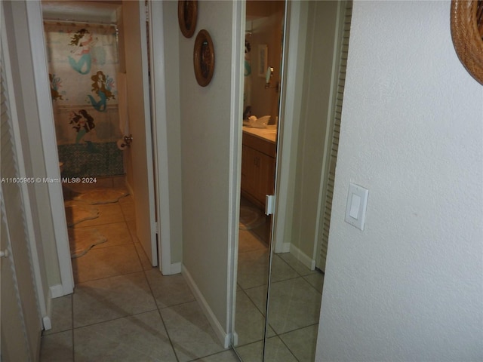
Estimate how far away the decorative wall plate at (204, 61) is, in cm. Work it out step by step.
Edge pixels: (204, 29), (204, 87)
True span ≈ 29.5 cm
Span in pixels = 87 - 29 = 58 px
Focal length ≈ 360 px
Distance from the camera = focal length · true span / span in pixels = 360 · 29.5 / 58 = 183.1 cm
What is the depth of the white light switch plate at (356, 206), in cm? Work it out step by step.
Edge pixels: (359, 185), (354, 227)
True span ≈ 10.5 cm
Span in pixels = √((359 - 354)² + (227 - 185)²) = 42 px
Distance from the camera = focal length · true span / span in pixels = 360 · 10.5 / 42 = 90.0 cm
